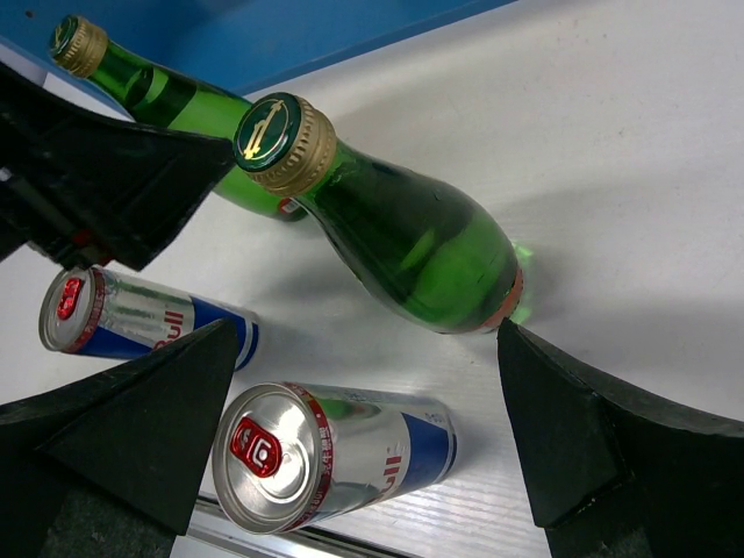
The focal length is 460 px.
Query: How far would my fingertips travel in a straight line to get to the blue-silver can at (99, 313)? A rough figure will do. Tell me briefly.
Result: 18 cm away.
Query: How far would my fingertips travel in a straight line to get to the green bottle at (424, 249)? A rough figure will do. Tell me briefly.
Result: 4 cm away.
